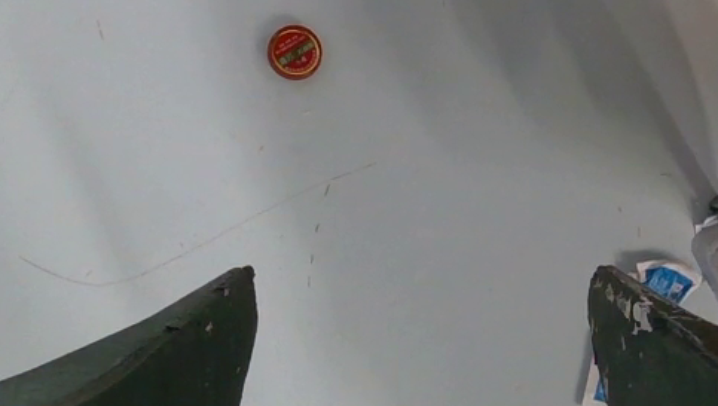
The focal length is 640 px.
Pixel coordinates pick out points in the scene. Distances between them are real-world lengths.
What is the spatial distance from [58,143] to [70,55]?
41 millimetres

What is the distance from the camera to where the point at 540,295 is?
0.34 m

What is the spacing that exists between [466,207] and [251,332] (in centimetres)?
20.0

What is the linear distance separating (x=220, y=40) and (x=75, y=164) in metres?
0.09

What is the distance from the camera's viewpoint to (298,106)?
0.32m

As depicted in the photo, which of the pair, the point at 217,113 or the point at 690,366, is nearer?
the point at 690,366

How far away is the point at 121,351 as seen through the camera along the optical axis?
99 mm

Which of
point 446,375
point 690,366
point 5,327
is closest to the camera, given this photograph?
point 690,366

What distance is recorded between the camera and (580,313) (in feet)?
1.12

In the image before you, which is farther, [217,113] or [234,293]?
[217,113]

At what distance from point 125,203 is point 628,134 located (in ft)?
0.87

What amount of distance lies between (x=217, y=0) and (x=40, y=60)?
0.273 feet

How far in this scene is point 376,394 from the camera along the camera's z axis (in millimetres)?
322

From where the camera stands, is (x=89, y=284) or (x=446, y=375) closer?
(x=89, y=284)

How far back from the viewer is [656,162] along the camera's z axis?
0.35 metres

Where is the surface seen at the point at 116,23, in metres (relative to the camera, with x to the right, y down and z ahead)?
(-0.111, -0.084, 0.310)

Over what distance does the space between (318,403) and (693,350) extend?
251 mm

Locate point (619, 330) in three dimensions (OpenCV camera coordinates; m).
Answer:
(0.051, 0.025, 0.121)

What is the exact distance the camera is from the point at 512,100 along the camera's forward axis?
0.34m

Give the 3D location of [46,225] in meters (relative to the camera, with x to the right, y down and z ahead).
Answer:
(-0.139, 0.010, 0.302)

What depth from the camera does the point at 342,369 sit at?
1.050 feet

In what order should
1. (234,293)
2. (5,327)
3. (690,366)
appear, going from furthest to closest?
1. (5,327)
2. (234,293)
3. (690,366)

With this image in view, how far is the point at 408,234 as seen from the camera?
32.7cm
